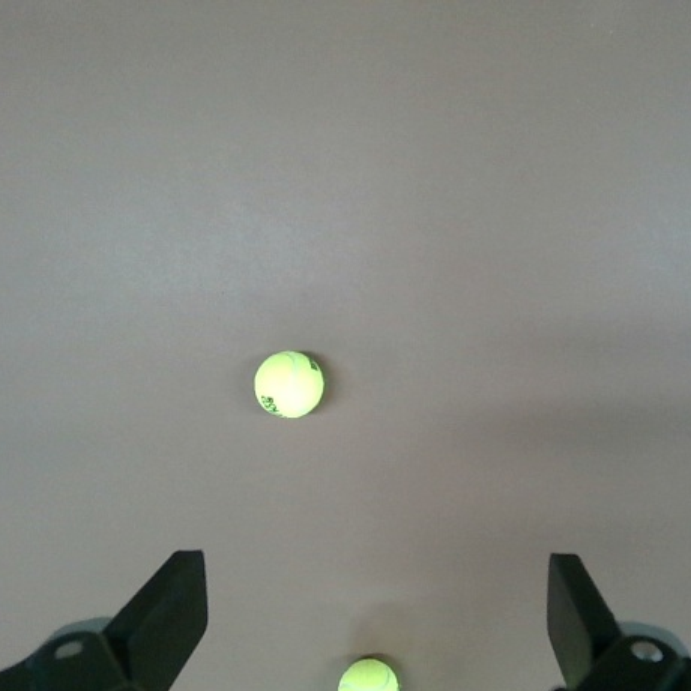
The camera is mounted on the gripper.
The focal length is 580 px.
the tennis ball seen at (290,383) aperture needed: 0.067m
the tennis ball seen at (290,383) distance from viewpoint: 0.581m
